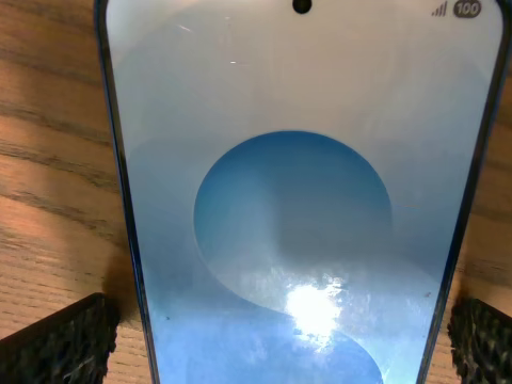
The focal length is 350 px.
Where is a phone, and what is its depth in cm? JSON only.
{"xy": [301, 108], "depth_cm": 6.7}
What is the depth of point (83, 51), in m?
0.071
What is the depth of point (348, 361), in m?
0.090
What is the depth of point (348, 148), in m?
0.070
